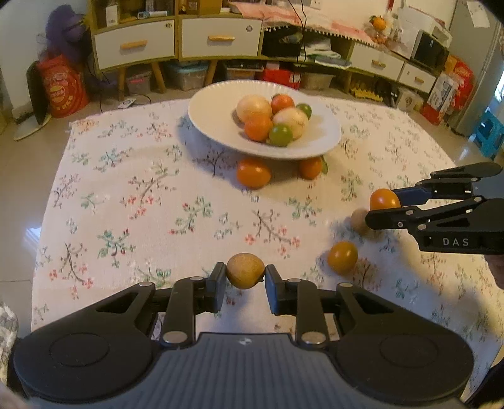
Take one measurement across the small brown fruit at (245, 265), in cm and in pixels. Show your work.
True span ≈ 2.4 cm
Endpoints: (245, 252), (245, 289)
Span in the image = 289 - 252 = 37 px
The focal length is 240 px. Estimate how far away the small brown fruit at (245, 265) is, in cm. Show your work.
Distance from the camera = focal length × true span / span in the image = 240 × 2.4 / 37 = 15.6 cm
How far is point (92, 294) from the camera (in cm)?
16.4
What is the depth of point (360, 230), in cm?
23.3
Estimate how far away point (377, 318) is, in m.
0.06
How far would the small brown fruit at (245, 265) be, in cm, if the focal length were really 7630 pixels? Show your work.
Distance from the camera = focal length × true span / span in the image = 7630 × 2.4 / 37 = 494.9 cm
